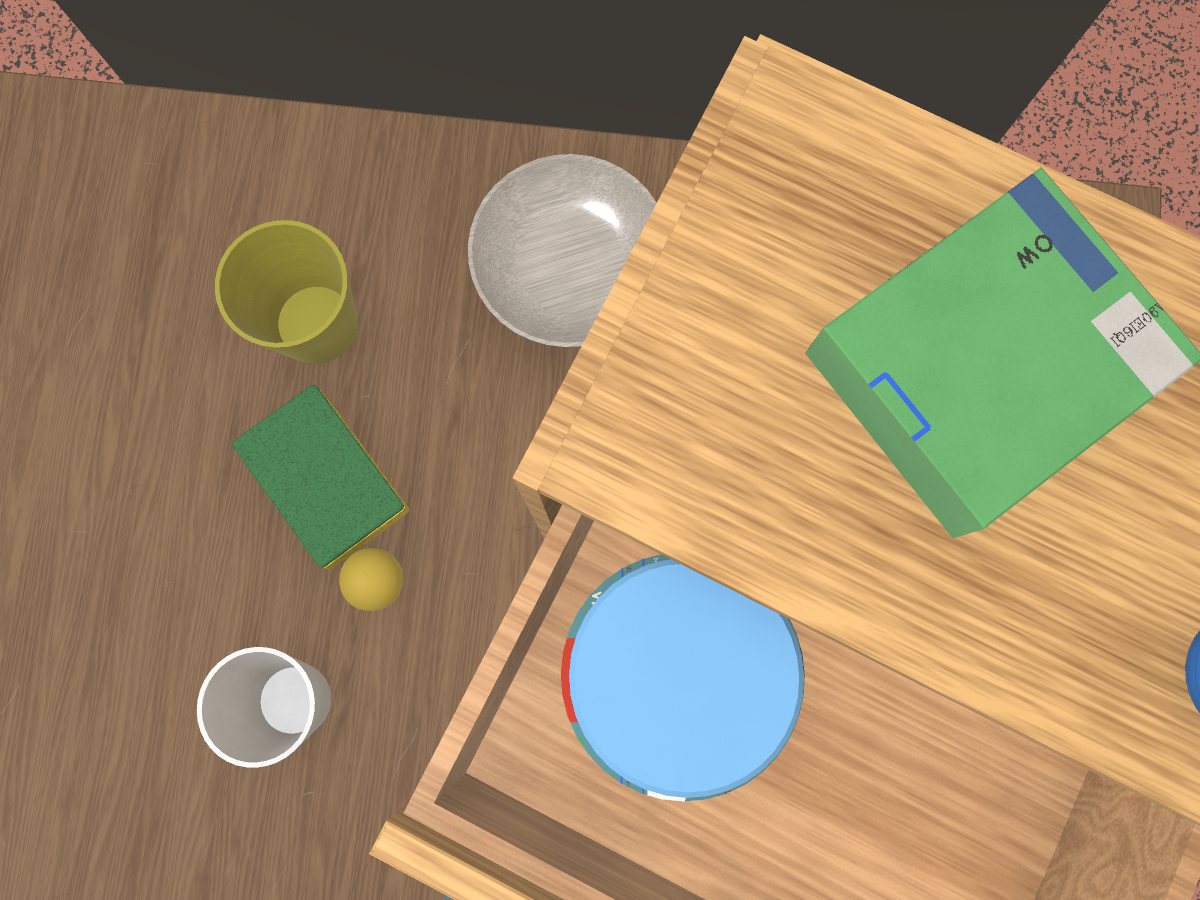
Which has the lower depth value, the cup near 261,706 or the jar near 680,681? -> The jar
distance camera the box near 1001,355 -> 358 millimeters
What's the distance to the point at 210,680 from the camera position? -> 693 millimeters
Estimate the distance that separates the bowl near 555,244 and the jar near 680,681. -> 502 millimeters
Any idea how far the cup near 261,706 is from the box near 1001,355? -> 584 millimeters
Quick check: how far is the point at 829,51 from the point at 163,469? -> 756 millimeters
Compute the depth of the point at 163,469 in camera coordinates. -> 805 millimeters
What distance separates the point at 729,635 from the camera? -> 389 millimeters
